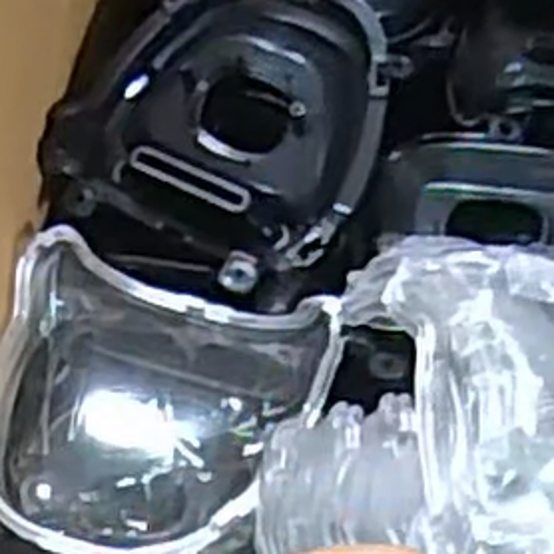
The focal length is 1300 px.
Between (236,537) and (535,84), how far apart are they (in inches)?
9.61

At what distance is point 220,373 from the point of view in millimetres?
543

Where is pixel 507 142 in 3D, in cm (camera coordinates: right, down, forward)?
(10.2, -5.9, 59.2)

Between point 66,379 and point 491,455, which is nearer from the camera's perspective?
point 491,455

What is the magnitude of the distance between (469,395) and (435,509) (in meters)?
0.037

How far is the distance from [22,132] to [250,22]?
11.4cm

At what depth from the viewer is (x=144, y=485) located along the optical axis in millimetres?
515

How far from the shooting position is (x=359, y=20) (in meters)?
0.558

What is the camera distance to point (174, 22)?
572 millimetres

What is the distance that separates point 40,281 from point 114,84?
0.096m

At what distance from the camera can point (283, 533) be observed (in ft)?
1.432

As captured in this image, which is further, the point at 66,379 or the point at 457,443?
the point at 66,379

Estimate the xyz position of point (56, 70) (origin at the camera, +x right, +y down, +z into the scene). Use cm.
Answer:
(-9.6, -8.9, 56.5)

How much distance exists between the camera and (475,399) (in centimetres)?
40.1

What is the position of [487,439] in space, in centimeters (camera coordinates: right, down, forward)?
(6.4, 5.0, 39.8)

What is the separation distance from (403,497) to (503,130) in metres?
0.242

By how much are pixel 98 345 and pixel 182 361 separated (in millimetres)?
37

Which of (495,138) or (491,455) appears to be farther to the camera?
(495,138)

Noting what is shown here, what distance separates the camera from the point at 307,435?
1.412 feet

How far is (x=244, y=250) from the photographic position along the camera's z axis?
1.795 ft

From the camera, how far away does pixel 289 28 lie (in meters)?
0.569
